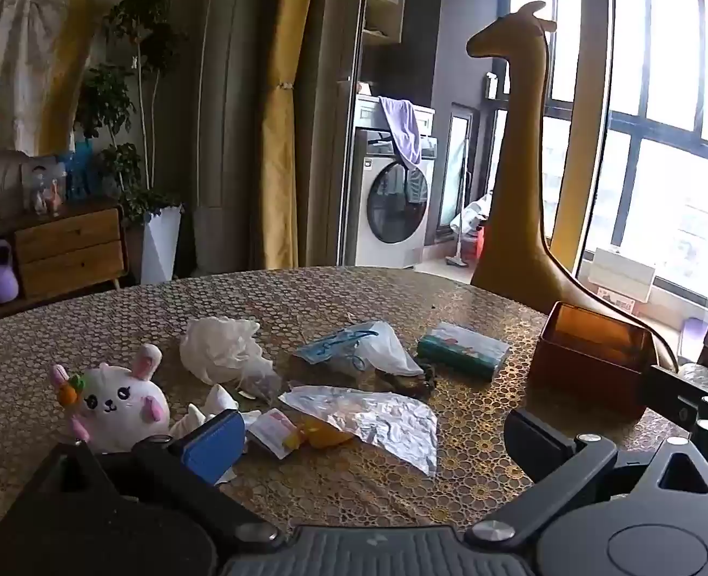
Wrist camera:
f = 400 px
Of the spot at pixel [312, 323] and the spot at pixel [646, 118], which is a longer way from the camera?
The spot at pixel [646, 118] sits farther back.
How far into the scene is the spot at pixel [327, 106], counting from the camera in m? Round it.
Somewhere near 1.7m.
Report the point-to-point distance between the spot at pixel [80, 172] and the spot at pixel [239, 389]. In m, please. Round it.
Approximately 1.8m.
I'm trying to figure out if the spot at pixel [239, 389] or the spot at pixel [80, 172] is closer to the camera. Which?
I'd say the spot at pixel [239, 389].
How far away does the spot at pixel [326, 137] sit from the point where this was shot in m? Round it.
1.8m from the camera.
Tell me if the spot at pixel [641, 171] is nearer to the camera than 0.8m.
No.
